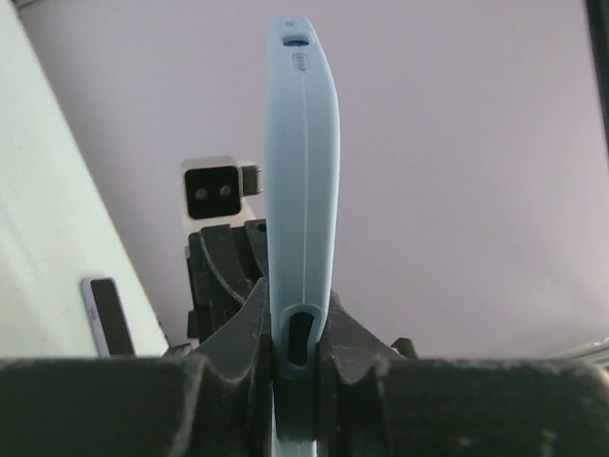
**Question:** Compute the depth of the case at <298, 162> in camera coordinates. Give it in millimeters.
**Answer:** 72 millimeters

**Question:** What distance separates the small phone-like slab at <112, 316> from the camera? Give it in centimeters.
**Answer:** 61.5 centimeters

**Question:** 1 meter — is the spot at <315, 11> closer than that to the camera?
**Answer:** yes

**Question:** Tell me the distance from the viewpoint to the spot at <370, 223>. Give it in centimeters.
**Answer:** 81.1 centimeters

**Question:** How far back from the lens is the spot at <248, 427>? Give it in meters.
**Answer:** 0.062 meters

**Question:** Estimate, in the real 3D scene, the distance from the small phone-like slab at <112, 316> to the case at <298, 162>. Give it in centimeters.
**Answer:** 63.6 centimeters

